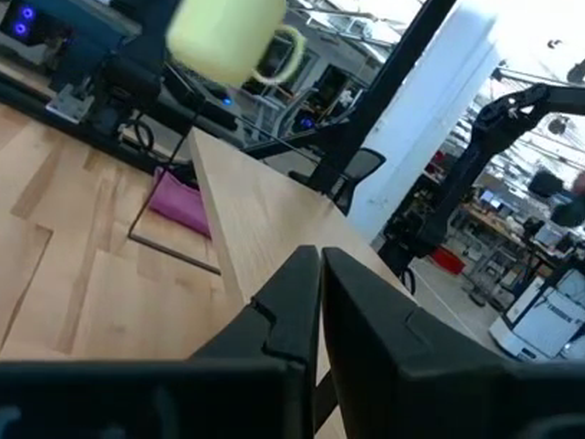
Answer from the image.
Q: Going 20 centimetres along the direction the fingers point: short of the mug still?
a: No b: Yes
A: b
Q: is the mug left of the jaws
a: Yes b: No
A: a
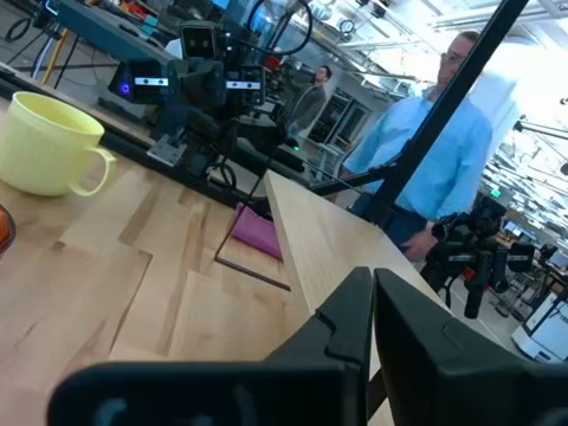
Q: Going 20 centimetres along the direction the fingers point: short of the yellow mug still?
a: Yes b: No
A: a
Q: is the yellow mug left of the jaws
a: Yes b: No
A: a
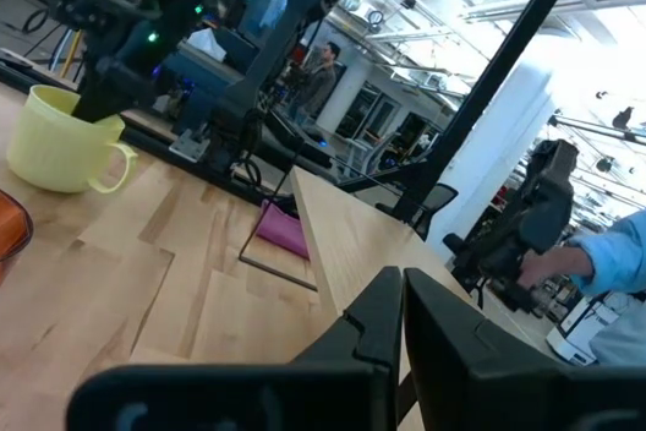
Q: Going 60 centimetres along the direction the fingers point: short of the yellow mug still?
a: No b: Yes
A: a
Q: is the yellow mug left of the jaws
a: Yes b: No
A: a
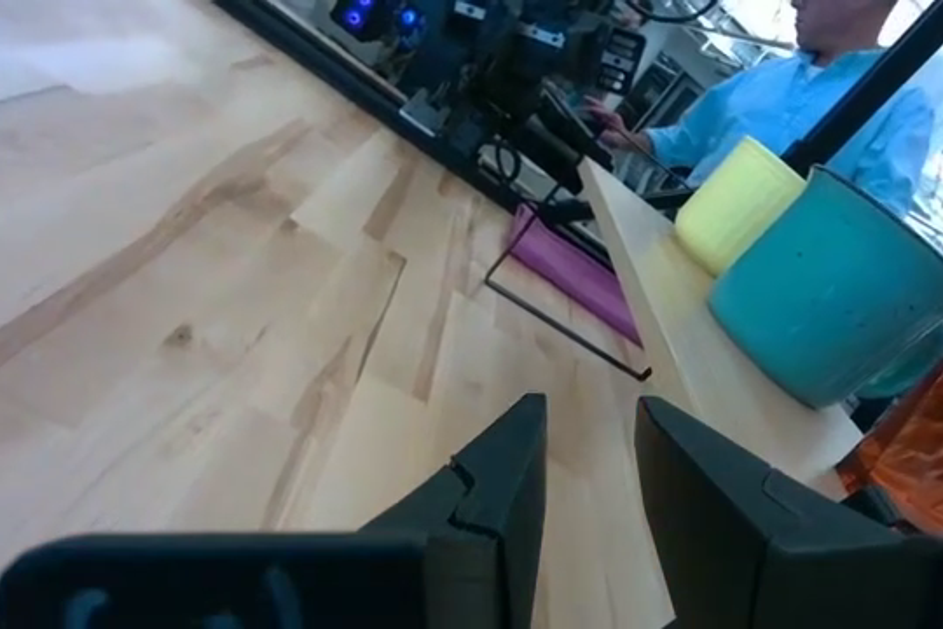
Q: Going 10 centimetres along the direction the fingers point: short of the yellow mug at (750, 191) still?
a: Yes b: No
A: a
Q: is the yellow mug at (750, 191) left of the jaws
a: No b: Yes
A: a
